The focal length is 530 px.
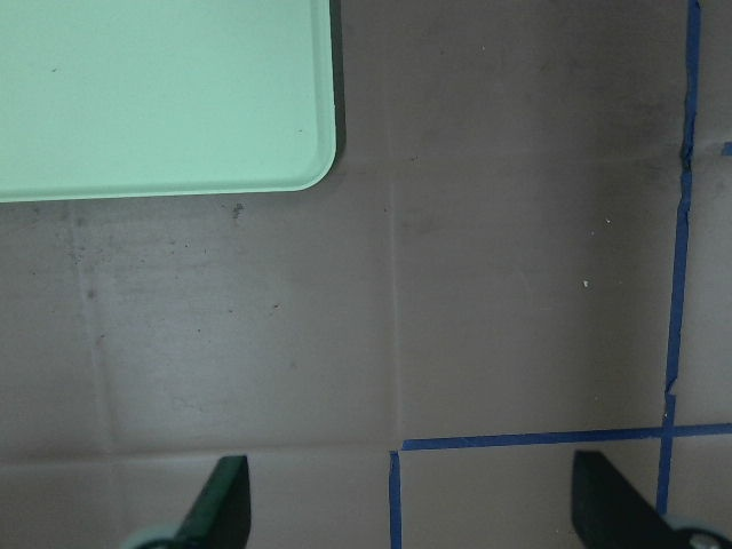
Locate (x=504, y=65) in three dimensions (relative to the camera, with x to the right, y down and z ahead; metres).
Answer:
(0.103, -0.159, 0.399)

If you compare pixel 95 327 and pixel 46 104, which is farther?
pixel 95 327

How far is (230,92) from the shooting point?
399mm

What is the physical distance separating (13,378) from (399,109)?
15.23 inches

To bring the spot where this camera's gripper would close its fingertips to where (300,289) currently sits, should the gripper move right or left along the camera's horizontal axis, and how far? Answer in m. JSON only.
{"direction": "left", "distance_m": 0.067}

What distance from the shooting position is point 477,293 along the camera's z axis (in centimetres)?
43.6

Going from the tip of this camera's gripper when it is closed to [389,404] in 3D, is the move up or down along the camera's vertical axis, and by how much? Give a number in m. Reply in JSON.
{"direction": "down", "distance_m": 0.052}

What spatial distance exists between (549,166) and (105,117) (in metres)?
0.342

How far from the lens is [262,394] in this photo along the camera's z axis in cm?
45.1

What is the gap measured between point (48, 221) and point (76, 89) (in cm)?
10.4

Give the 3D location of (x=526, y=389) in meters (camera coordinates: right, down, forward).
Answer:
(0.136, 0.097, 0.456)

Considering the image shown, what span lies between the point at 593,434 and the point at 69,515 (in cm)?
46.9

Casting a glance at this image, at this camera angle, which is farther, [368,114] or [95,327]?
[95,327]

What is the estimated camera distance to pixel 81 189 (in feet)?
1.346

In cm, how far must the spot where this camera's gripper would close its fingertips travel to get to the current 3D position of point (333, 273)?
27.9

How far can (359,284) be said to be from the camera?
43.3 cm

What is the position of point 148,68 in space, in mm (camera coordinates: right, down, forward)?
(-163, -154, 393)

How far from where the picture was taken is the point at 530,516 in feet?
1.580

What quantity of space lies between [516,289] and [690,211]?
15.2 cm

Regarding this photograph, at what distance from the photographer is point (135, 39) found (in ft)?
1.273

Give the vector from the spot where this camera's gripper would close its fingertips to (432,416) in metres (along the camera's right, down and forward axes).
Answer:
(0.044, 0.064, 0.298)

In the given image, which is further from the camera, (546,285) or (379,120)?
(546,285)

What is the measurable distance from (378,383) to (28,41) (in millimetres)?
374

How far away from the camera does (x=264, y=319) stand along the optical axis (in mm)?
437

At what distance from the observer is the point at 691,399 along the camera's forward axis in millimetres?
461
